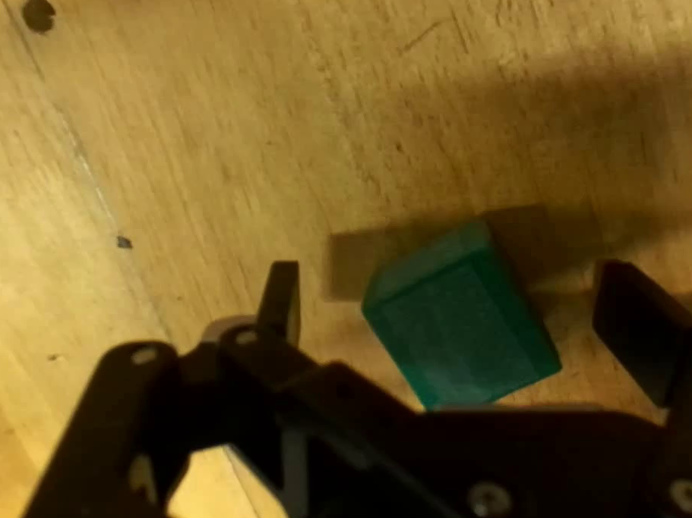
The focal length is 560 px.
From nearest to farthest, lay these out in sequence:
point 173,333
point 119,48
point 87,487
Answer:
point 87,487 → point 119,48 → point 173,333

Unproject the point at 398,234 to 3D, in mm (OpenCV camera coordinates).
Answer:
(15, -7, 164)

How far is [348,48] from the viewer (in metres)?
0.151

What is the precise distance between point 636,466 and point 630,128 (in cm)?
9.8

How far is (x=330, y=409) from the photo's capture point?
8.5 cm

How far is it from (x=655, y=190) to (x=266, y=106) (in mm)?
110

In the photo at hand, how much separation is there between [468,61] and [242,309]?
100 mm

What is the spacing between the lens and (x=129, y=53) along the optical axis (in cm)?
16.0

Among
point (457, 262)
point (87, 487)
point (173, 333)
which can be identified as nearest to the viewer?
point (87, 487)

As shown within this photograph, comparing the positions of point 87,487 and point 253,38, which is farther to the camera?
point 253,38

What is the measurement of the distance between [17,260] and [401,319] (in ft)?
0.428

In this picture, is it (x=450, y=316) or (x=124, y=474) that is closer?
(x=124, y=474)

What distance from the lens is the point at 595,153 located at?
15.0 centimetres

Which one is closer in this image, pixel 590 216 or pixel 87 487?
pixel 87 487

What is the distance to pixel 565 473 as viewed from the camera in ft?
0.266

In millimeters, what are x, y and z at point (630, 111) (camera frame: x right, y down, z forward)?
(75, -39, 146)

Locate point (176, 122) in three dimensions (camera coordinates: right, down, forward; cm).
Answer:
(-5.0, -4.0, 16.4)

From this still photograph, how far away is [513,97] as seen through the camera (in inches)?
5.85

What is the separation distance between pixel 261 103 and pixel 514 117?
0.231ft

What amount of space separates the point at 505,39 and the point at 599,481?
0.363 ft

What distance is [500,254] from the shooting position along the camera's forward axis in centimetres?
14.6

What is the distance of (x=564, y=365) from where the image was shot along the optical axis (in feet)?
0.554

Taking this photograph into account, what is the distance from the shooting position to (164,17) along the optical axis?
15.5cm
